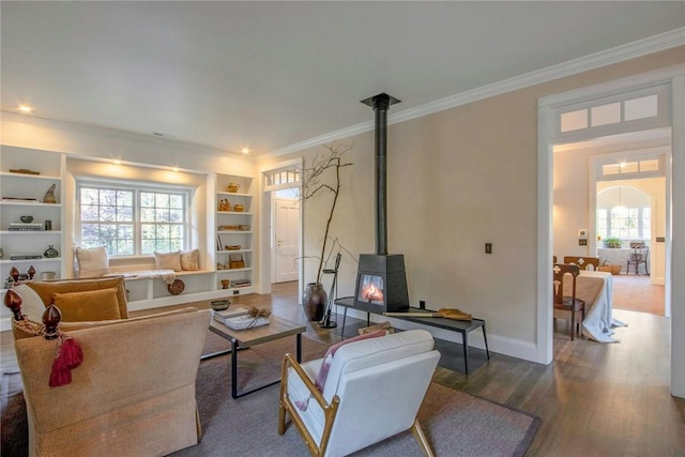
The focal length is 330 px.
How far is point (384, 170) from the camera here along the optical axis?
3.85 m

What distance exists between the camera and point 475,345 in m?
3.56

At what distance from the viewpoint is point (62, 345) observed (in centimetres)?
141

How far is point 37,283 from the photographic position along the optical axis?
9.02 ft

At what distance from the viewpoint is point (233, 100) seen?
378 centimetres

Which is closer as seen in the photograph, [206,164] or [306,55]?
[306,55]

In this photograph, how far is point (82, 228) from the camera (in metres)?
5.17

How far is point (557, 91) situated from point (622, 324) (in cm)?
324

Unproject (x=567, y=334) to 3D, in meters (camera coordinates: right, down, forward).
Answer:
(2.73, 1.28, 4.02)

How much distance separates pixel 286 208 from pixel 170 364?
21.8 ft

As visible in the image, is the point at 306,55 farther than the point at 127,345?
Yes

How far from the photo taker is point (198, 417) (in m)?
2.05

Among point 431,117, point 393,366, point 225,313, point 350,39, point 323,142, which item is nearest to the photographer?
point 393,366

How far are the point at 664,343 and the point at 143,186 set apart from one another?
7.54 metres

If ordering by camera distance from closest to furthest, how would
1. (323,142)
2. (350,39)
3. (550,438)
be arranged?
1. (550,438)
2. (350,39)
3. (323,142)

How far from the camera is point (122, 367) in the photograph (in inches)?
63.7

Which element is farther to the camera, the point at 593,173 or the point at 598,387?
the point at 593,173

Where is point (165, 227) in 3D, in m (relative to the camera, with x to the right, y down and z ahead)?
(-3.24, -0.02, 6.05)

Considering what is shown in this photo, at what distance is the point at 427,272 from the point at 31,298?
11.6 feet

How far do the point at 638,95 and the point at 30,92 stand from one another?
19.2 ft

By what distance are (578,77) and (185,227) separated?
624 centimetres

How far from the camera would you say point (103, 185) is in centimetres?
538

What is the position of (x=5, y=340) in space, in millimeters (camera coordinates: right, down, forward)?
(-3816, 1274, 3756)
